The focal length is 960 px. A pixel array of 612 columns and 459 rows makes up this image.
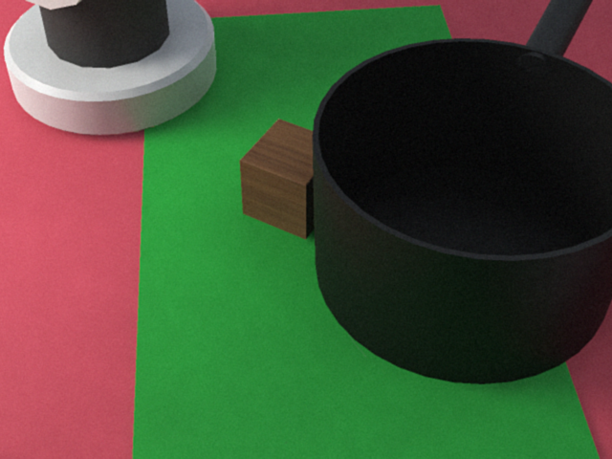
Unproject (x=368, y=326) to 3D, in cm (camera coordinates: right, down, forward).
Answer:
(3.2, 5.0, 49.4)

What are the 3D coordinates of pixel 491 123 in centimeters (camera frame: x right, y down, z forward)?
(11.0, -6.3, 57.6)

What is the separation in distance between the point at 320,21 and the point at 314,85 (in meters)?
0.080

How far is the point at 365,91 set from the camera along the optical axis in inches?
21.19

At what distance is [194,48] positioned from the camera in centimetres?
64.0

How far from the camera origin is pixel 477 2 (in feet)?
2.449

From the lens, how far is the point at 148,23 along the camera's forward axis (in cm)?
61.9

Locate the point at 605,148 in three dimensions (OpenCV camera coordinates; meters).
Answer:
(0.163, -0.044, 0.529)

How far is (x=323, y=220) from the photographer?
1.592ft

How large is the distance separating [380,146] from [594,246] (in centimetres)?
17.6

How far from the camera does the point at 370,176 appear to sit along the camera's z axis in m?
0.587

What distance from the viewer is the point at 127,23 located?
1.991 ft

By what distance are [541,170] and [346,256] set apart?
167mm

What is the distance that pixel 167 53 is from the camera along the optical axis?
636mm

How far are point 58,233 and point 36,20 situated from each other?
0.179 meters

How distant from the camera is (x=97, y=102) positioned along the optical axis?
1.991 ft
